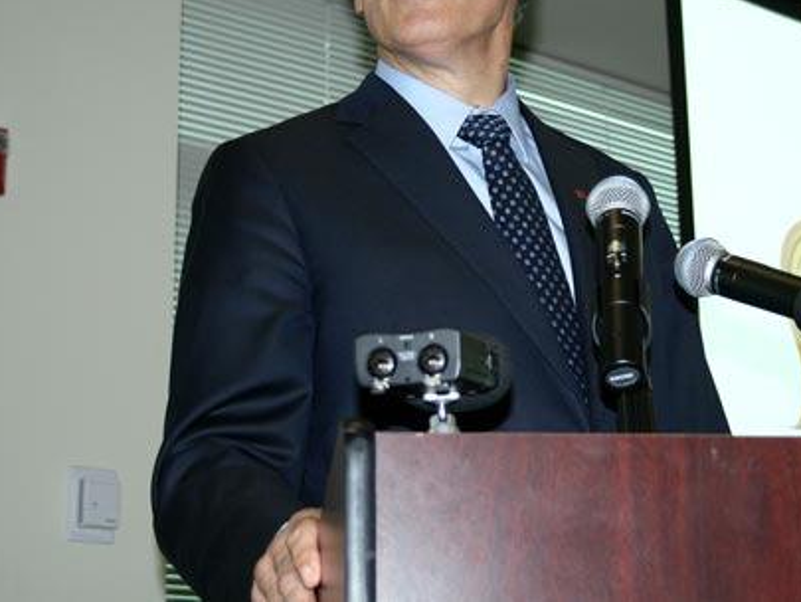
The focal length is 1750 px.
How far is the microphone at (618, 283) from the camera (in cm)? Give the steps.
Edge pixels: (618, 174), (618, 391)
Real span across the view ≈ 20.7 cm
Apparent span = 391 - 174 = 217 px
Depth = focal length * real span / apparent span = 1750 * 20.7 / 217 = 166.9 cm
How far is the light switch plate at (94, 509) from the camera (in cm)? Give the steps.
Edge pixels: (94, 467), (94, 543)
Real span across the view ≈ 13.8 cm
Apparent span = 543 - 467 = 76 px
Depth = focal length * real span / apparent span = 1750 * 13.8 / 76 = 317.8 cm
